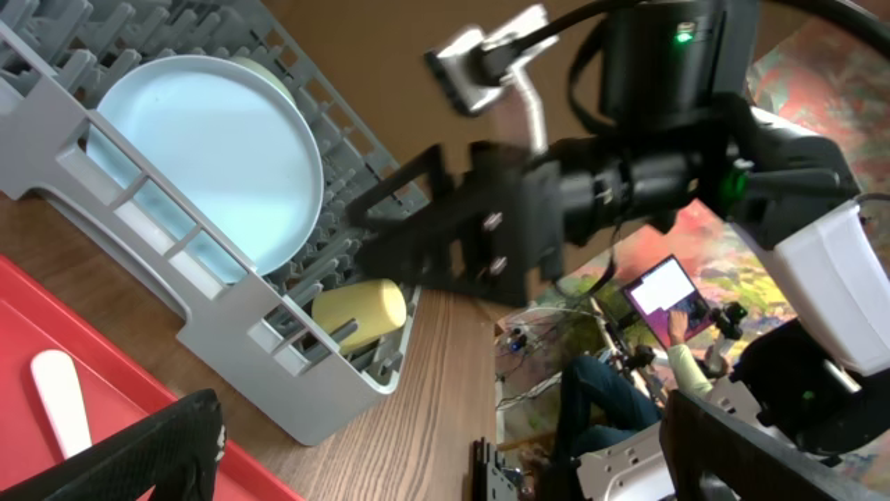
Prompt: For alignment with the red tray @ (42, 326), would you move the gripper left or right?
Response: left

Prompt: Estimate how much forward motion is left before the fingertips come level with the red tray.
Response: 0.176 m

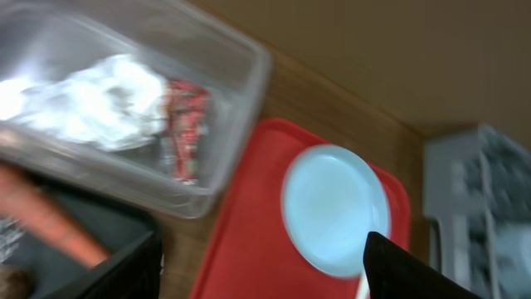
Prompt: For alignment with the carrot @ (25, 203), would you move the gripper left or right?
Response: left

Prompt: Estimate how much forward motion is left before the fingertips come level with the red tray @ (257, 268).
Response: 0.165 m

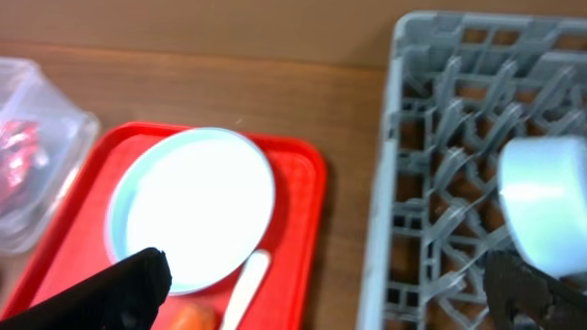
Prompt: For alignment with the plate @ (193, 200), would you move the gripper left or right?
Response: left

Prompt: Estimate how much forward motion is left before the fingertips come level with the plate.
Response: 0.248 m

